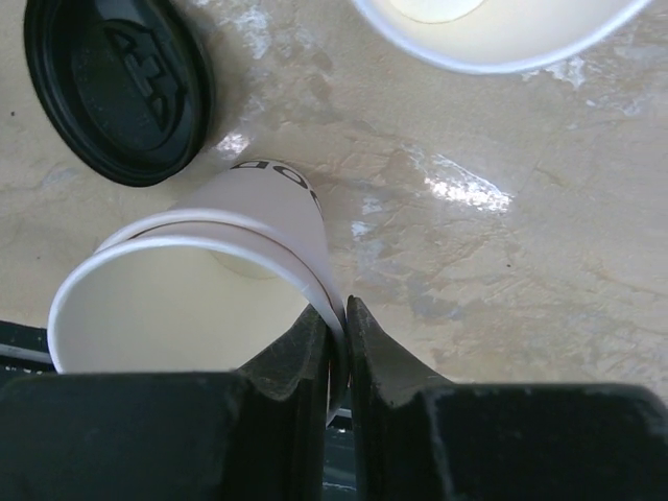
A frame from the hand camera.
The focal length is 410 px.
> Pixel x=381, y=281 closer than pixel x=159, y=91? Answer yes or no.
No.
> From this vantage point, how far off is pixel x=74, y=284?
0.120 metres.
> Quick one: depth of pixel x=509, y=159?
0.214 metres.
> I need the actual distance from pixel x=372, y=88 to pixel x=74, y=284, not the on-screen one.
0.154 metres.
> What distance separates pixel x=101, y=142 from the camera?
0.208 metres.
